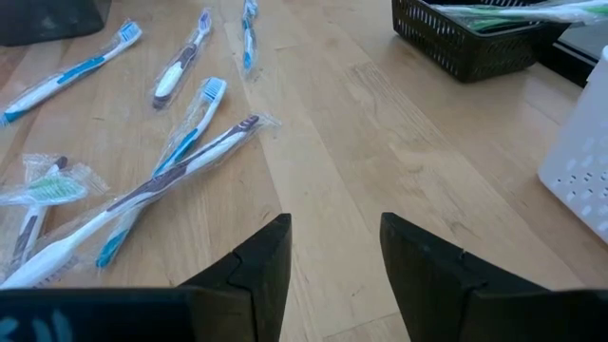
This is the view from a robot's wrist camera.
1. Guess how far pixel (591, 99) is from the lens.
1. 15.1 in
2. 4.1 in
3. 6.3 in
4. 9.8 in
3
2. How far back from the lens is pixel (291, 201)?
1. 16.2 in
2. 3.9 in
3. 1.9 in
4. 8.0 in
4
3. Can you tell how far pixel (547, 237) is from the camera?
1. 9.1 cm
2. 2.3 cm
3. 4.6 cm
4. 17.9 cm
4
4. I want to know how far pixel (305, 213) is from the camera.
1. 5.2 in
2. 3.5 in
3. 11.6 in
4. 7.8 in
4
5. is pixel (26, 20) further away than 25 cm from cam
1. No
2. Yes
2
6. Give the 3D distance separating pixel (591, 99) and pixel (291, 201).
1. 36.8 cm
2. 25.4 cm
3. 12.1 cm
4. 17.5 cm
4
